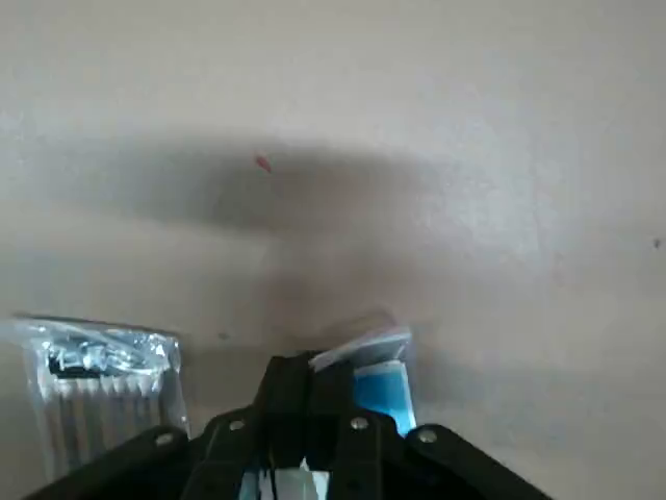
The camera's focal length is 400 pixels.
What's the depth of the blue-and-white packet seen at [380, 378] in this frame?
6.9 inches.
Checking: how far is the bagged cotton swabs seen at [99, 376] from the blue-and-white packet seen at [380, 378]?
5.0 inches.
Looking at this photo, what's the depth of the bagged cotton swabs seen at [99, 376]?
7.2 inches.
